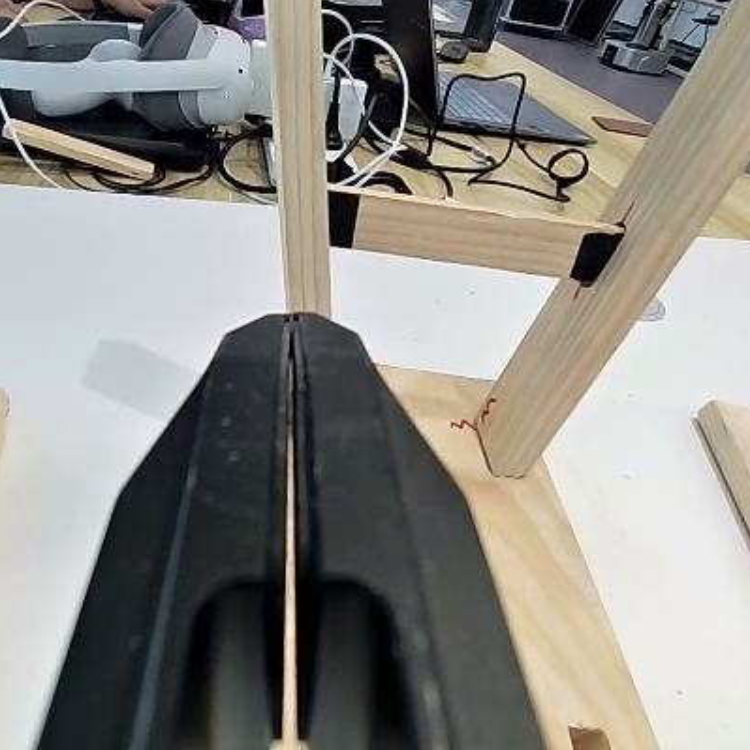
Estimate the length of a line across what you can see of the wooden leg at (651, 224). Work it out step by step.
Physical size ≈ 3.3 cm
Edge pixels: (614, 199), (686, 247)
Size in pixels = √((686 - 614)² + (247 - 199)²) = 87 px
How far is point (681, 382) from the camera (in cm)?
38.9
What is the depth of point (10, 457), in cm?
26.7
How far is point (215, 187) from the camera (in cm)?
56.3
